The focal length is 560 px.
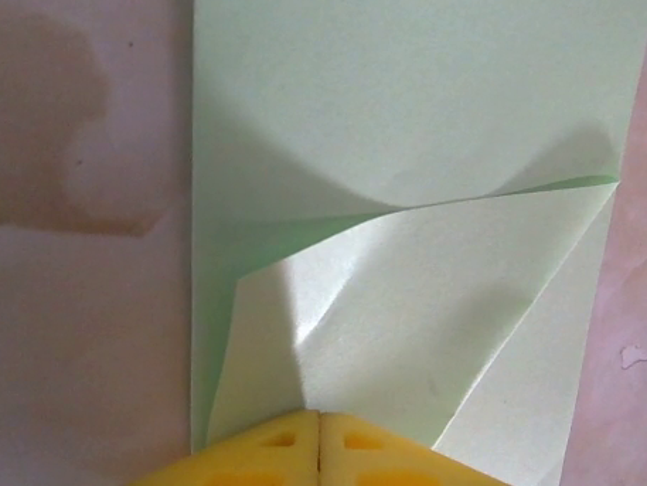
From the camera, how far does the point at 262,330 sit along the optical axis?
3.28 inches

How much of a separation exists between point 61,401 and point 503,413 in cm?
9.2

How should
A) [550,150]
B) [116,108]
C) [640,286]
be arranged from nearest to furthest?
[116,108] → [550,150] → [640,286]

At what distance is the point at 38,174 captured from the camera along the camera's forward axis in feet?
0.20

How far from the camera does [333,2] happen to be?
0.08 metres

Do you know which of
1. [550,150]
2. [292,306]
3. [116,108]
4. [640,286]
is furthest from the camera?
[640,286]

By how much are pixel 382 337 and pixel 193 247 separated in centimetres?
3.9

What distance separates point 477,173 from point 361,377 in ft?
0.14

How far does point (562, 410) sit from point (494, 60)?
0.293 ft

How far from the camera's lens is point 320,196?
0.08 m

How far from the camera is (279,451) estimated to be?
0.249ft

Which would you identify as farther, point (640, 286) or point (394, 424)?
point (640, 286)

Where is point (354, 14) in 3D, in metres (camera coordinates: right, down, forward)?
(0.004, -0.032, 0.078)

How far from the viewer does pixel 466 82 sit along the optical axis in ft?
0.30

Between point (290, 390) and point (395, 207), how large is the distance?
3.4 centimetres

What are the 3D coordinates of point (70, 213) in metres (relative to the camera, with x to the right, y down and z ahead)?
(-0.030, -0.003, 0.065)

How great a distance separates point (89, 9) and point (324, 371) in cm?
6.2

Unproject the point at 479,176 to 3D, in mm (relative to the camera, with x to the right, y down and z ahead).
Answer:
(28, -12, 99)

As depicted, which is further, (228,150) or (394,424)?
(394,424)

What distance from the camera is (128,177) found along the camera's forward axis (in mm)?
67

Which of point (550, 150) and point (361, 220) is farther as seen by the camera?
point (550, 150)

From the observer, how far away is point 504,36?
0.09m

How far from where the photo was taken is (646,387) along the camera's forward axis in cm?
16.0
